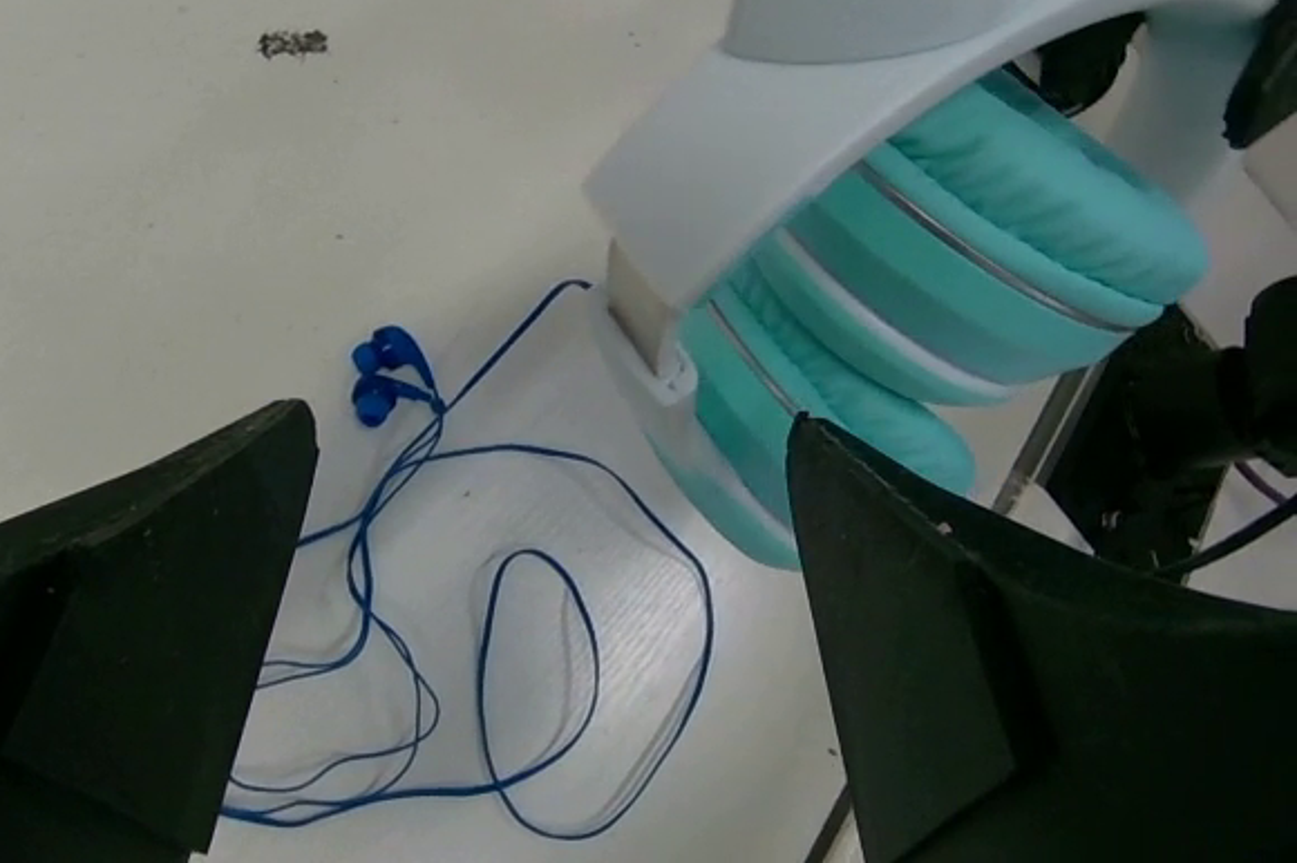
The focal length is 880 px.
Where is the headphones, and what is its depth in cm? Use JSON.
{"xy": [987, 258], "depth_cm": 13.9}
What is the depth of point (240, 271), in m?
0.320
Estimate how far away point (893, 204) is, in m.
0.142
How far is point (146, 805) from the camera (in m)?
0.095
